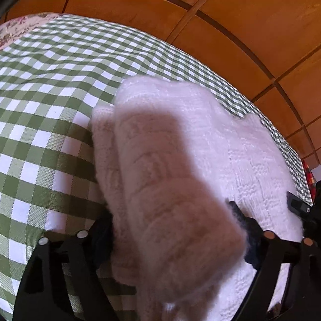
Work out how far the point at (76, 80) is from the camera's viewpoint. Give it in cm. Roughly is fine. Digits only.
13
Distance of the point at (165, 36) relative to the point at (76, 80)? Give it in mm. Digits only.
359
